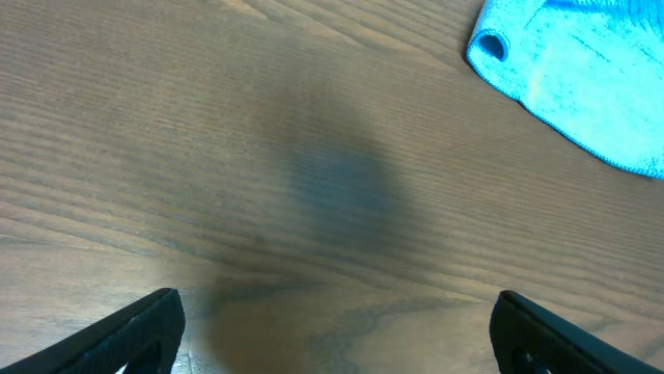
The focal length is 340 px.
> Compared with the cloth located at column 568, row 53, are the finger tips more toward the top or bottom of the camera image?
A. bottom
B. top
A.
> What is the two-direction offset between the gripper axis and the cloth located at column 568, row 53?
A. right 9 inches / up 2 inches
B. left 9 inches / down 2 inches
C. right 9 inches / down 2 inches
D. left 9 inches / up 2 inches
A.
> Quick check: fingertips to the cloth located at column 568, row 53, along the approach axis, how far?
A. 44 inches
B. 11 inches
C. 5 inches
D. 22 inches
B.
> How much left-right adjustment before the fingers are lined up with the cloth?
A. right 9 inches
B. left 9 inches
A.
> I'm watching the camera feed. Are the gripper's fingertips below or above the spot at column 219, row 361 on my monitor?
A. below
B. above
B.
